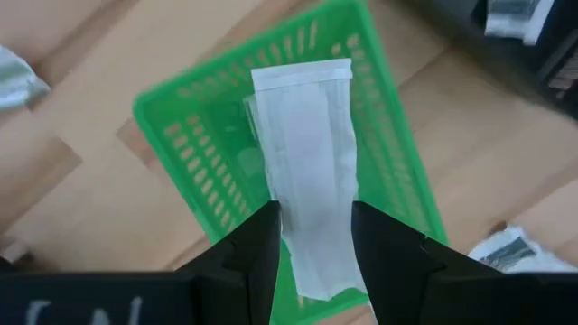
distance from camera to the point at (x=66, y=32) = 17 centimetres
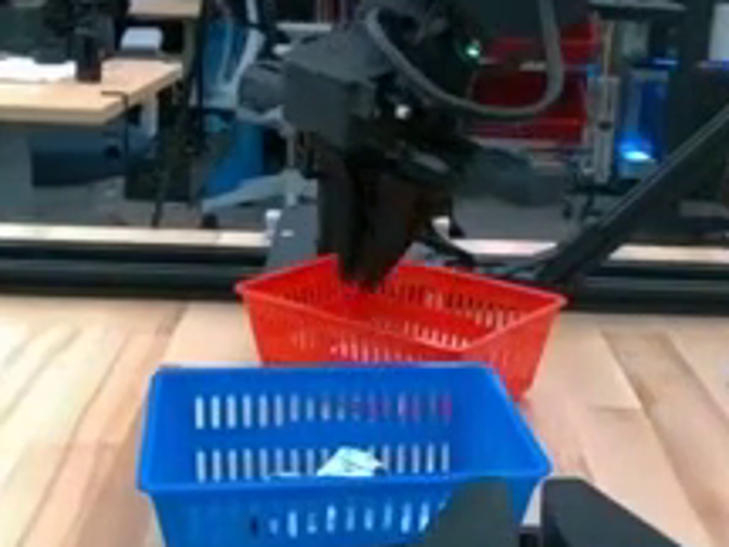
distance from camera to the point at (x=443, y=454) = 50 centimetres
